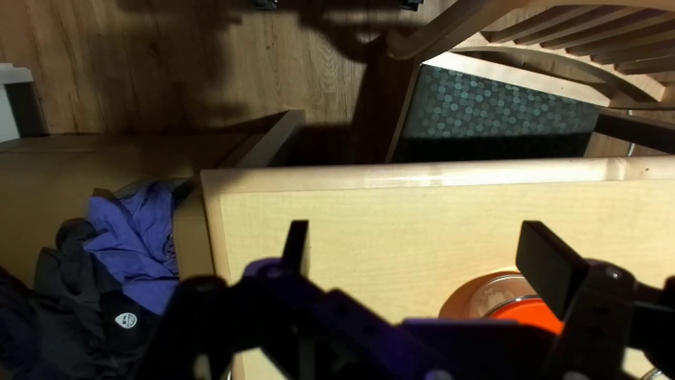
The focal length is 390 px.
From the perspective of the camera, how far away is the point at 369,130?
4.149 feet

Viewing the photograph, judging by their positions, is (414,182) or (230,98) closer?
(414,182)

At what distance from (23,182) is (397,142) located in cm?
82.2

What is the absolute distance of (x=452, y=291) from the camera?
0.558m

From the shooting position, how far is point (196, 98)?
4.028 feet

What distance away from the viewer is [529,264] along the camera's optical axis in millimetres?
151

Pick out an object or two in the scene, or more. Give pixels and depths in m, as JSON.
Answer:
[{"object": "chair", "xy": [501, 114], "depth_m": 0.776}, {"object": "lid", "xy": [530, 312], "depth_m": 0.467}]

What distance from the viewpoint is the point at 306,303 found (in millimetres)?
94

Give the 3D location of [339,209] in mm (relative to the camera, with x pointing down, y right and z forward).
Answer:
(25, -2, 513)

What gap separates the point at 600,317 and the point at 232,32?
124.8cm

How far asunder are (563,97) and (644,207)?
34.3 cm

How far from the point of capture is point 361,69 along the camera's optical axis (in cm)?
119.9

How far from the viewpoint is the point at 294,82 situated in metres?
1.212

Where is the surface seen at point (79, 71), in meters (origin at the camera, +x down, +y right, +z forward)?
(-0.368, -0.807, 1.197)

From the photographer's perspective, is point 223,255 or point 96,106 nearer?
point 223,255

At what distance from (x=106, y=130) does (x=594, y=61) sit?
1331 mm

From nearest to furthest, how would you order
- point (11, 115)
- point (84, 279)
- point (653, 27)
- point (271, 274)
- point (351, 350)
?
1. point (351, 350)
2. point (271, 274)
3. point (653, 27)
4. point (84, 279)
5. point (11, 115)

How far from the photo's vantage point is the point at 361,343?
8.1cm
